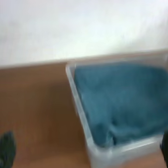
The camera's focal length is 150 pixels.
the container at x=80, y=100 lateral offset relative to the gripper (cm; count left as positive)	2
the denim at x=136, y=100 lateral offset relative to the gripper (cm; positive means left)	-11
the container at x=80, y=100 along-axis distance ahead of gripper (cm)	21
